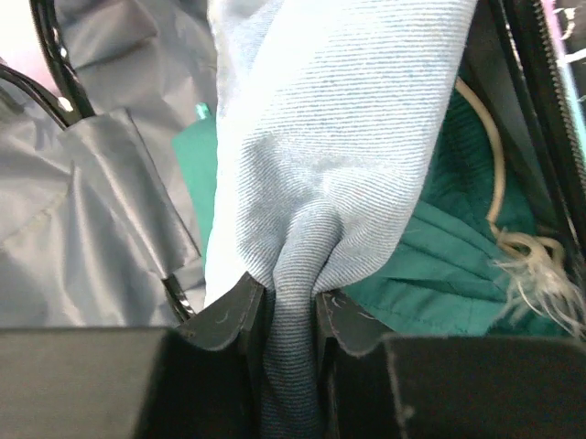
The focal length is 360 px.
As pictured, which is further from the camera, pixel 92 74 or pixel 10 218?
pixel 10 218

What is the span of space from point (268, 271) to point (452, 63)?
76 millimetres

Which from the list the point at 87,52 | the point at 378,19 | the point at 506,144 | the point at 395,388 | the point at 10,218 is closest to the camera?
the point at 395,388

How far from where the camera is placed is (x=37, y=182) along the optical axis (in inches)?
17.75

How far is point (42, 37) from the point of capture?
0.37 metres

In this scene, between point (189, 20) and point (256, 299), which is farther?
point (189, 20)

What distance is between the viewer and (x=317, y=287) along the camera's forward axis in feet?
0.36

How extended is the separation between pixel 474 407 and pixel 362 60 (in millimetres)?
84

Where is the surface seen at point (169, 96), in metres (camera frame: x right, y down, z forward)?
(-0.148, -0.151, 0.424)

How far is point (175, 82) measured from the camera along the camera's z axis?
420 millimetres

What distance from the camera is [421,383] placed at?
0.03 meters

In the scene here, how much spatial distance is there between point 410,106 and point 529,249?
0.12 metres

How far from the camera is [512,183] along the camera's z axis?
204mm

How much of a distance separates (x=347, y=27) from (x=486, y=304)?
5.68 inches

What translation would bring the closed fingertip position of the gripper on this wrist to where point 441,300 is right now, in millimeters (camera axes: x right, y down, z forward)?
(77, 20, 31)

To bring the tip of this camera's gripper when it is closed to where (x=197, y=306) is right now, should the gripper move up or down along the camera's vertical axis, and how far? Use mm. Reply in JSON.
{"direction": "down", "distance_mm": 82}

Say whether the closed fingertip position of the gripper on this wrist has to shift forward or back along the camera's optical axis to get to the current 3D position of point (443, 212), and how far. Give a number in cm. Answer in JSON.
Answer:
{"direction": "forward", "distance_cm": 3.8}

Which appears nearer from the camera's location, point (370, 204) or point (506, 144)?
point (370, 204)

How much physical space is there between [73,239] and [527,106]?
49.5cm

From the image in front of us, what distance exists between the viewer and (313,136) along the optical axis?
98mm

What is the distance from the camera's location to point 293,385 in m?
0.10

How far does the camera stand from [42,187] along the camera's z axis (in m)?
0.45

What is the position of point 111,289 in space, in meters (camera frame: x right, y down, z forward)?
(-0.239, 0.087, 0.462)

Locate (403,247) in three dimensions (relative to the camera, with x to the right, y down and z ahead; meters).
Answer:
(0.059, 0.013, 0.193)

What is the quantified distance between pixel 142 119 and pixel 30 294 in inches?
10.29

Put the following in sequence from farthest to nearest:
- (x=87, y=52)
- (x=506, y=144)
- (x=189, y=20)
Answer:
(x=87, y=52)
(x=189, y=20)
(x=506, y=144)

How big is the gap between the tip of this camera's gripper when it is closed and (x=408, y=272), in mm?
77
